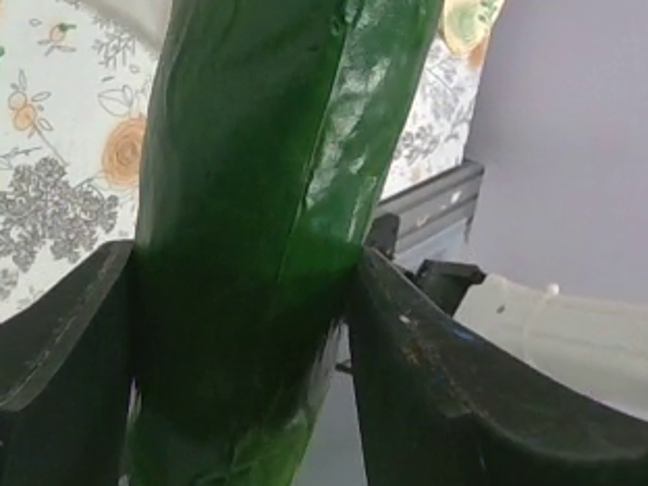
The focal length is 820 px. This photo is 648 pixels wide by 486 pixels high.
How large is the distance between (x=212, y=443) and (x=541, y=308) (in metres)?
0.449

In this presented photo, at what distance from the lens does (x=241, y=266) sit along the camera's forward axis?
0.120 meters

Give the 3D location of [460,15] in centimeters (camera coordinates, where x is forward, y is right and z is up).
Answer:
(64.7, 10.8, 18.1)

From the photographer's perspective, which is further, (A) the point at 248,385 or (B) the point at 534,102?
(B) the point at 534,102

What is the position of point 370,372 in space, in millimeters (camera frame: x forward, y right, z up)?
(104, 6, -16)

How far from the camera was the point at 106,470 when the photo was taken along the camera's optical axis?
105 millimetres

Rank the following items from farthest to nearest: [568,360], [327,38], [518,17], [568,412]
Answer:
[518,17] > [568,360] > [327,38] > [568,412]

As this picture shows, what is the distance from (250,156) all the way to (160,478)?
0.207 ft

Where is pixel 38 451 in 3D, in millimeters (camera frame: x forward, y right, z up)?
(70, -25, -18)

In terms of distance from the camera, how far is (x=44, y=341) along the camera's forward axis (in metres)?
0.093

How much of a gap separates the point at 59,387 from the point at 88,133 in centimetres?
34.7

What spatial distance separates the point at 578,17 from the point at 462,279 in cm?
34.7

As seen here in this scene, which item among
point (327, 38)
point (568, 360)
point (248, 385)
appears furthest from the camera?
point (568, 360)

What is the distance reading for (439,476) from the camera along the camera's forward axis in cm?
7.5

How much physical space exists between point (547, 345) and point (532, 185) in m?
0.382

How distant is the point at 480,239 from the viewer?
3.111 ft

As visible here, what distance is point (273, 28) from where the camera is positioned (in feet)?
0.345

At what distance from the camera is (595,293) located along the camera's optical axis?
2.939 ft

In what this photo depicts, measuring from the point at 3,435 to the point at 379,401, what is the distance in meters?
0.049

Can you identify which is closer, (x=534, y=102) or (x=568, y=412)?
(x=568, y=412)

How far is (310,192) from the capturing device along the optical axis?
115mm

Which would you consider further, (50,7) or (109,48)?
(109,48)

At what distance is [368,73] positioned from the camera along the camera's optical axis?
0.359 feet
